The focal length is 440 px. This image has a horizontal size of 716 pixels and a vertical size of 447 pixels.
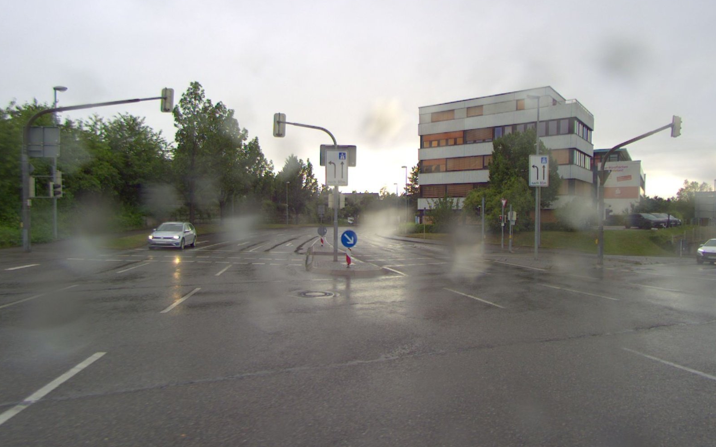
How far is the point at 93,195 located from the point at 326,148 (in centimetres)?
2486

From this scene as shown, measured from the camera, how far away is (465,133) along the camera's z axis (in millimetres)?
56018

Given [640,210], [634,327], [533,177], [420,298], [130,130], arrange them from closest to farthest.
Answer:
1. [634,327]
2. [420,298]
3. [533,177]
4. [130,130]
5. [640,210]

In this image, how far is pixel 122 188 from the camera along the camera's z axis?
125 feet

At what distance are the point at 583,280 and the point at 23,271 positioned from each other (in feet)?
52.9

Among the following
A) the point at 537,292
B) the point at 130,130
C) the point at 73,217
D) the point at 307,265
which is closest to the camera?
the point at 537,292

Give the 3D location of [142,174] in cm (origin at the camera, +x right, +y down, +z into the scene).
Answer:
(-1955, -432, 3935)

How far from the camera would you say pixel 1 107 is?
27.9 metres

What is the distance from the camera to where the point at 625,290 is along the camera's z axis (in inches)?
457

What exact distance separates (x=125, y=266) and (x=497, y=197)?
3227 cm

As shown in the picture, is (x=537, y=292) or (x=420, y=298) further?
(x=537, y=292)

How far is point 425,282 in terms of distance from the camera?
1255 cm

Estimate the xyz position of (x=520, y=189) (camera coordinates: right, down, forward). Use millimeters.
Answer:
(15595, -3191, 43593)

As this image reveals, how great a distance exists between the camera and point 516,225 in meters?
42.2

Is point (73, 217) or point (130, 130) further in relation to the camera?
point (130, 130)

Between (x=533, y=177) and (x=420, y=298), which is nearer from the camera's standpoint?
(x=420, y=298)

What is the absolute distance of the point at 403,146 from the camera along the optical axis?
19026mm

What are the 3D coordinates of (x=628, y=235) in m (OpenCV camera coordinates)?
(24.26, 1.09, 41.16)

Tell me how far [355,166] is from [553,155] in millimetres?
37937

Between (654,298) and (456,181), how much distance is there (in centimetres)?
4727

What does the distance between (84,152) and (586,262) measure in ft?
113

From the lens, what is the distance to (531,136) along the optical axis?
148ft

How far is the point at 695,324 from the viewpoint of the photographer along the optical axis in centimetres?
747
